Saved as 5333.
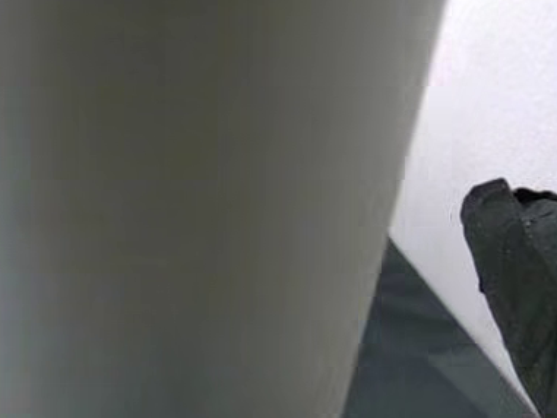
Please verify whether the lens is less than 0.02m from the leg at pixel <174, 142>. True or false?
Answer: false
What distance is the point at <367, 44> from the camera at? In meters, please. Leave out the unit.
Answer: 0.040
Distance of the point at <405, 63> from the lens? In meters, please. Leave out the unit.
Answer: 0.044
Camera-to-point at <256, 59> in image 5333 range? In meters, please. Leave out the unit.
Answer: 0.036
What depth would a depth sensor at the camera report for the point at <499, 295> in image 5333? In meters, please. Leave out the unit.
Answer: 0.092
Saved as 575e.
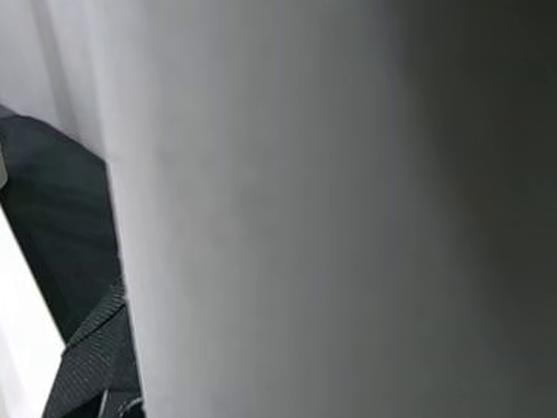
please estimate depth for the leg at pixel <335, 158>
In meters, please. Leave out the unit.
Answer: 0.045
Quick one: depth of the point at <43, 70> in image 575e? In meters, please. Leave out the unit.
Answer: 0.517
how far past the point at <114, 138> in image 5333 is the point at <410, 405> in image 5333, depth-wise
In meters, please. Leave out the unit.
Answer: 0.321
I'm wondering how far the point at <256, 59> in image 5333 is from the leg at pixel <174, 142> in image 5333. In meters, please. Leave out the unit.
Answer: 0.007
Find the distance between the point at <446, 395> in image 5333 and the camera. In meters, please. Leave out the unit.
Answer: 0.369
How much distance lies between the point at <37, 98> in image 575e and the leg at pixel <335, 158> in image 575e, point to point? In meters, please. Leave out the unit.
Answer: 0.573
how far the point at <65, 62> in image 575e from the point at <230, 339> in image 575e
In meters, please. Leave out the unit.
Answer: 0.486
